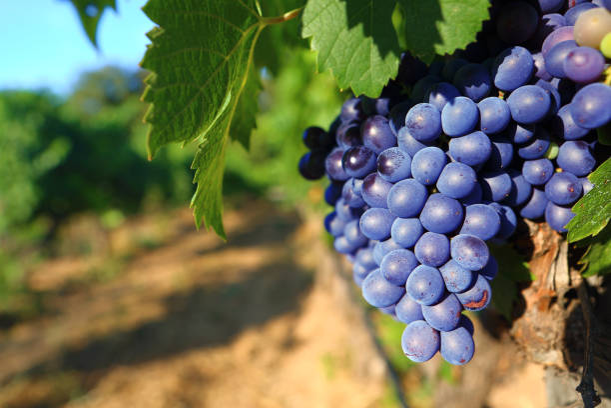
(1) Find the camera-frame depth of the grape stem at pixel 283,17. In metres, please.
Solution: Somewhere near 0.207 metres.
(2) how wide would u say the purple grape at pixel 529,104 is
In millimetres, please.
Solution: That'd be about 14 millimetres.
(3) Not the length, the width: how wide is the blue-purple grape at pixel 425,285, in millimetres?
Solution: Just about 14 millimetres.
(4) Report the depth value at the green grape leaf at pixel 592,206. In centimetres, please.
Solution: It's about 17.5 centimetres away.
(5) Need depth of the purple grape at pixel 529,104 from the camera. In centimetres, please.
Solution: It's about 17.6 centimetres away.
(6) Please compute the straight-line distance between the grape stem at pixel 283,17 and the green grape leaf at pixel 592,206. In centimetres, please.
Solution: I'd say 14.0 centimetres.
